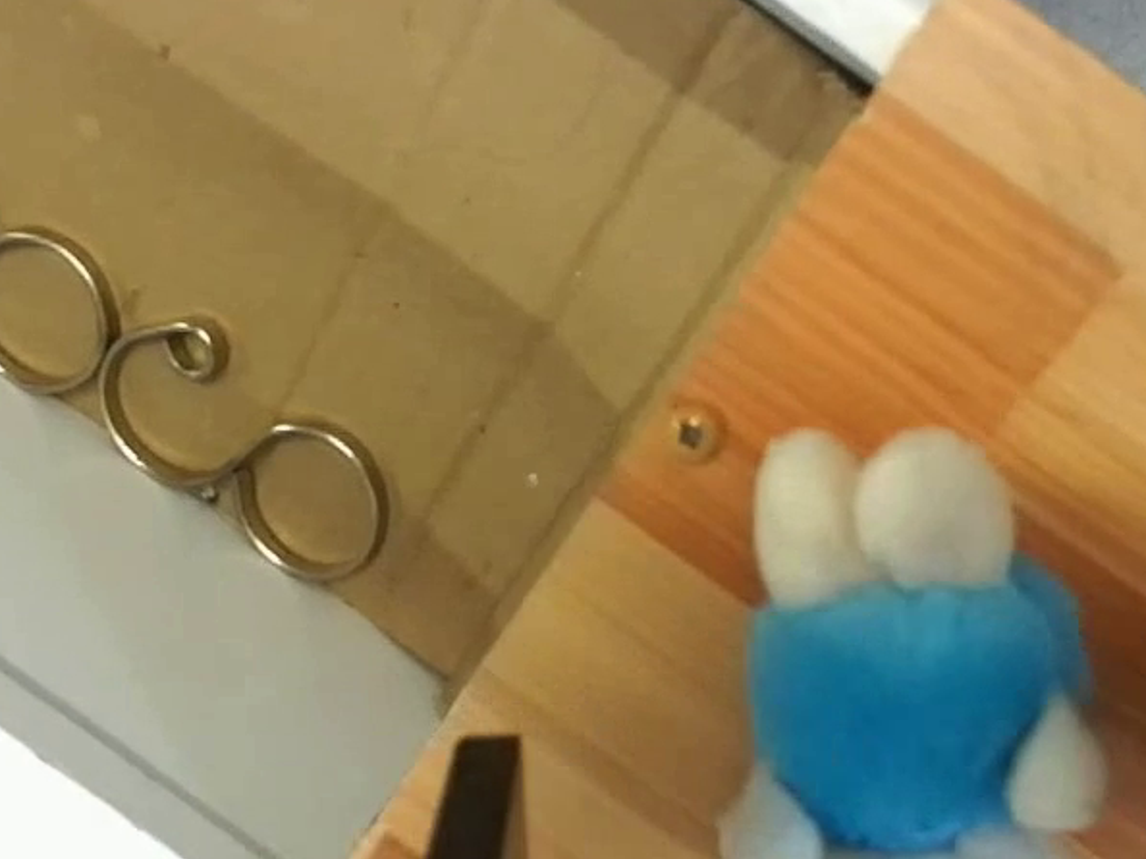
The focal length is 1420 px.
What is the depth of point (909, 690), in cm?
17.2
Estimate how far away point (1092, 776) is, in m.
0.18
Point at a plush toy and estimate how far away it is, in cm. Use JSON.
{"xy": [930, 765], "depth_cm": 17.3}
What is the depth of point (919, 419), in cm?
18.1
